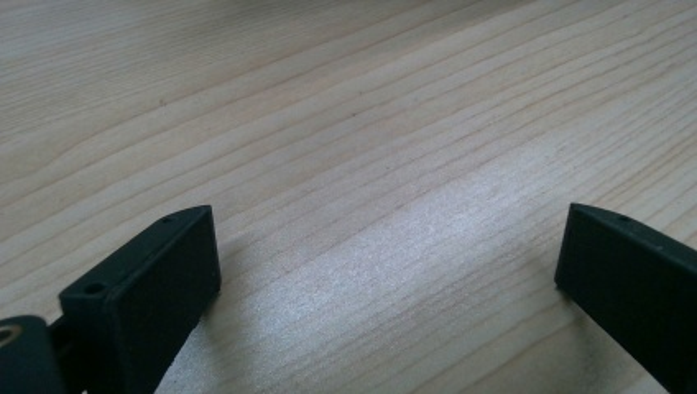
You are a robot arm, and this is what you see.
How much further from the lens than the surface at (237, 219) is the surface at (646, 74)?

~25 millimetres

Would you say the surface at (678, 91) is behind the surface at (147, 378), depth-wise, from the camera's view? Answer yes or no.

yes

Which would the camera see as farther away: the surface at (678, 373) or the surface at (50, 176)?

the surface at (50, 176)

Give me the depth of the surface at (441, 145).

~130 millimetres

